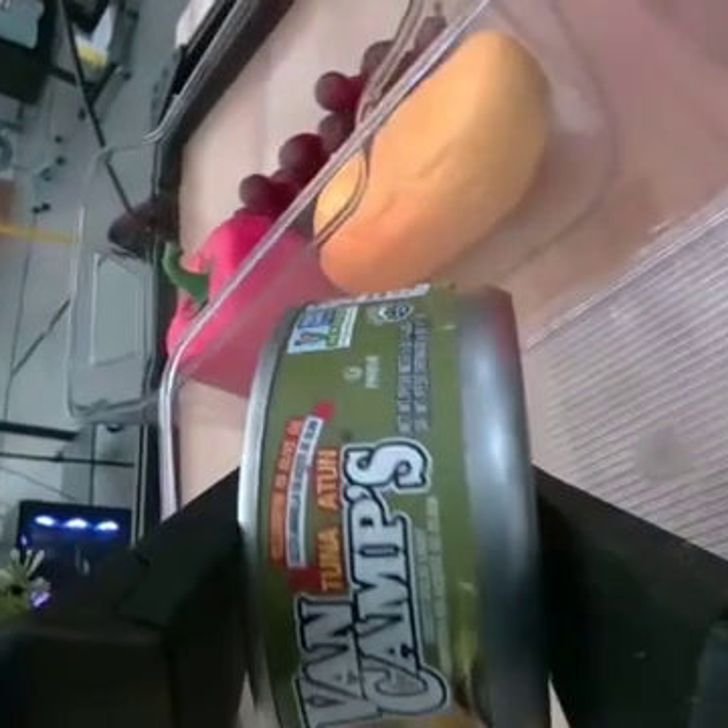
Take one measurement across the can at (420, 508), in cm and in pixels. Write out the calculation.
Real span ≈ 3.6 cm
Opposite edges: (242, 521), (534, 501)
Span in pixels = √((534 - 242)² + (521 - 501)²) = 293 px
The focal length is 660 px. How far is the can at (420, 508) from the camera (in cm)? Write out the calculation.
Distance from the camera = focal length × real span / span in pixels = 660 × 3.6 / 293 = 8.1 cm
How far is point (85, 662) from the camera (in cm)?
4.5
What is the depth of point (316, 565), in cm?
7.9
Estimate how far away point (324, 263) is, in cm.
25.6
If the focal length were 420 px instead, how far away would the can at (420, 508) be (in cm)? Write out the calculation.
Distance from the camera = focal length × real span / span in pixels = 420 × 3.6 / 293 = 5.2 cm
